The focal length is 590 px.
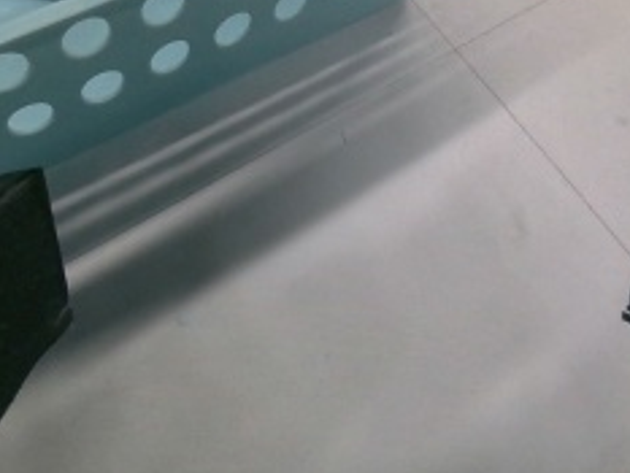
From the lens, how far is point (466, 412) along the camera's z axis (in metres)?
0.124

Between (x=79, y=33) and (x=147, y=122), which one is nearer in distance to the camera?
(x=79, y=33)

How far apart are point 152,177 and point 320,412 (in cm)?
6.4

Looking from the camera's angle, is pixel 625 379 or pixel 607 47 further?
pixel 607 47

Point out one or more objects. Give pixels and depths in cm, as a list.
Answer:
- light blue basket (74, 71): 10.5 cm

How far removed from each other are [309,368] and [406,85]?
0.077 meters

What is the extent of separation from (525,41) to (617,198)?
50mm

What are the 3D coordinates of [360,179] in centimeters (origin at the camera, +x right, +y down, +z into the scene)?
(1.1, -1.3, 14.0)

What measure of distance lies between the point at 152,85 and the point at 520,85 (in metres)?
0.095

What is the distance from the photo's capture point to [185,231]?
0.130 m

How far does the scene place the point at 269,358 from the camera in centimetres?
12.3

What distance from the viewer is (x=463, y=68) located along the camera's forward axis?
15.6 centimetres

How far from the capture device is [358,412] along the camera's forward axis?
121mm

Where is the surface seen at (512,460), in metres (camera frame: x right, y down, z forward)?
(0.041, 0.047, 0.121)

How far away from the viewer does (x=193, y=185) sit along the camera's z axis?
13.5cm

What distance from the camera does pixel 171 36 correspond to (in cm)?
11.3

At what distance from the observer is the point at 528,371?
0.128 metres
